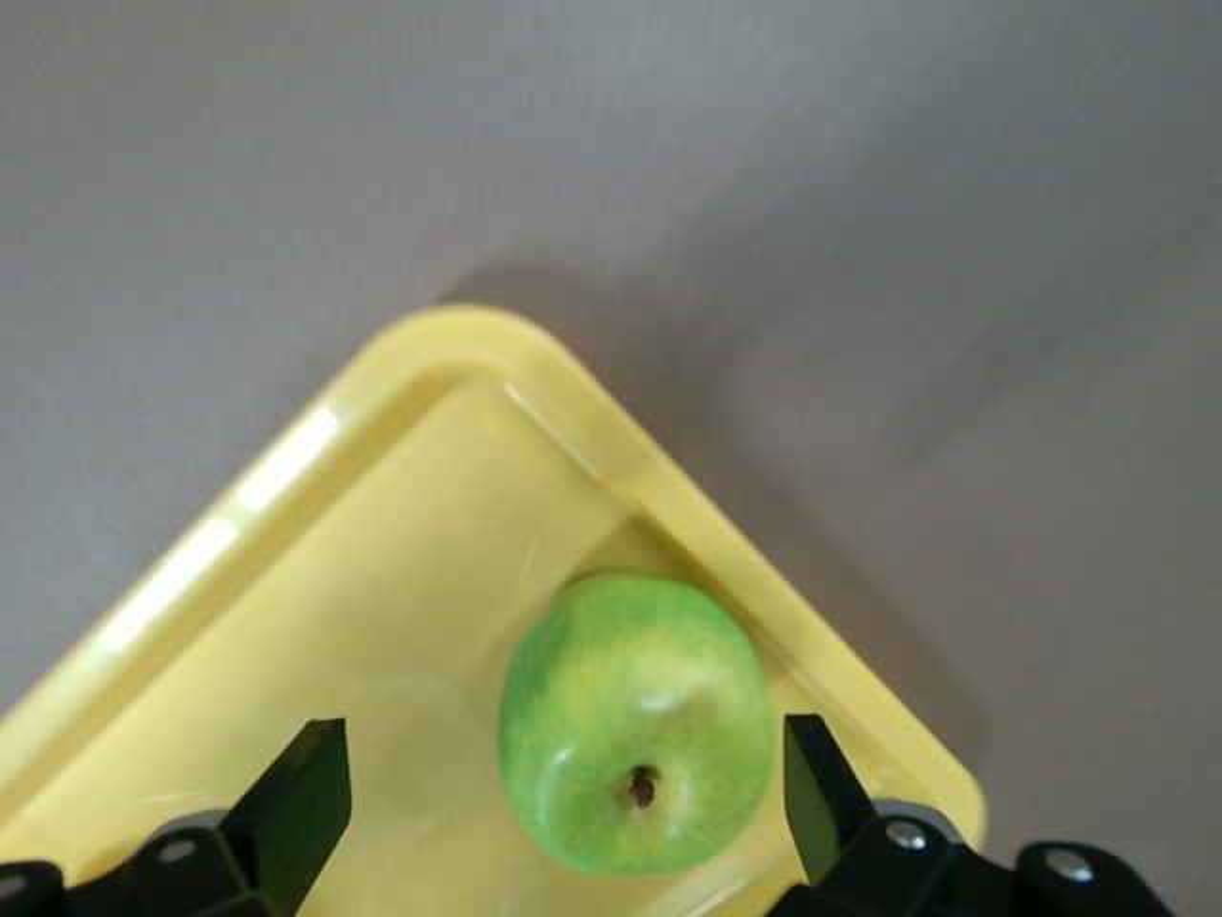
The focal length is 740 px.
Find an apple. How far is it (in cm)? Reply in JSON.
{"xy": [638, 747], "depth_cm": 17.3}
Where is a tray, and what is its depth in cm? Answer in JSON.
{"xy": [382, 574], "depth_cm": 23.7}
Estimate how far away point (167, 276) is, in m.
0.21
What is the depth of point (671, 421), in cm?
23.1
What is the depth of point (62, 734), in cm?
23.0
